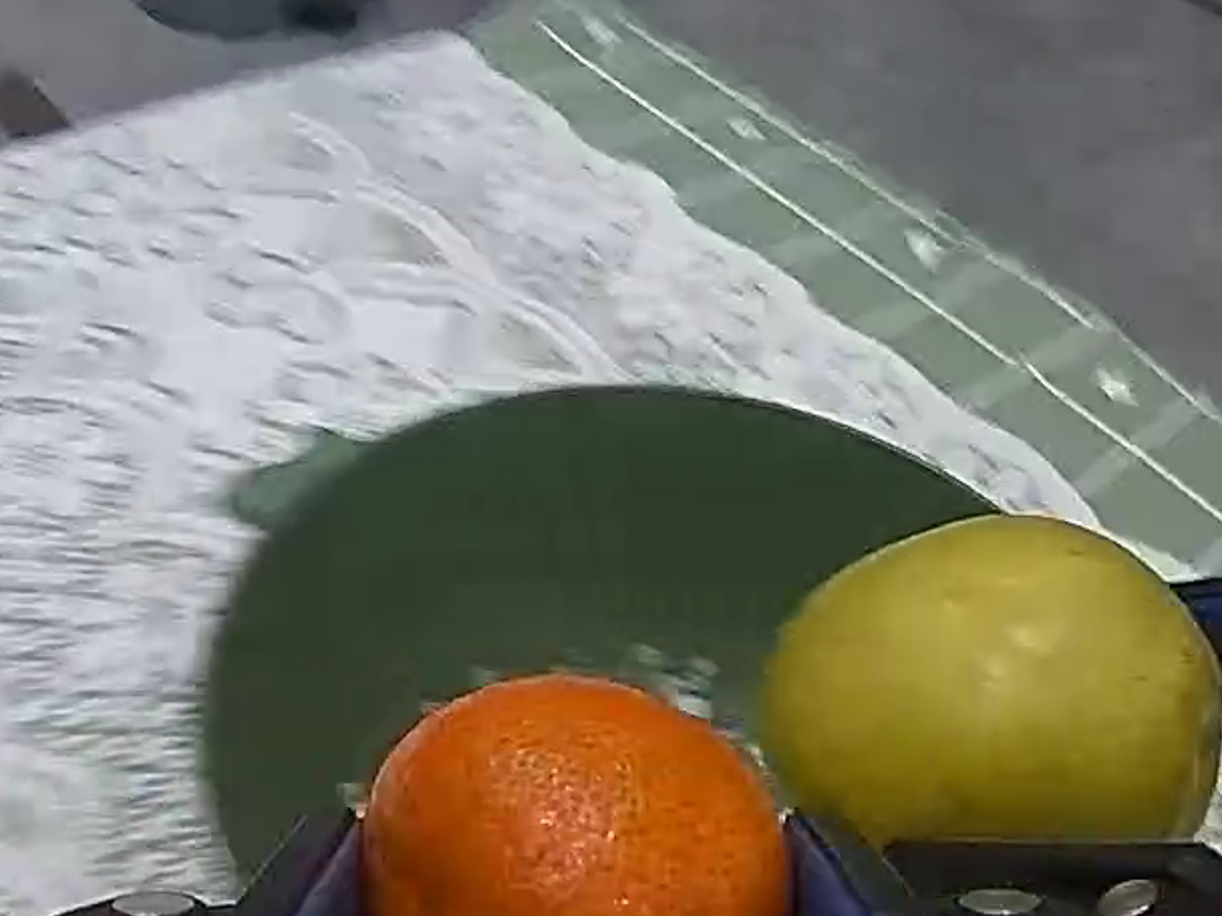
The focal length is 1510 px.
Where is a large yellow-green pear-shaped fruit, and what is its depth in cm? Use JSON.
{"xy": [989, 681], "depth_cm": 19.6}
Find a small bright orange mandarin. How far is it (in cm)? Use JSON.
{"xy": [576, 852], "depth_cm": 13.2}
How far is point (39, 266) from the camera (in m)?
0.49
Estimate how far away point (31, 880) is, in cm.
32.2
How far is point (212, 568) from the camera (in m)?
0.40
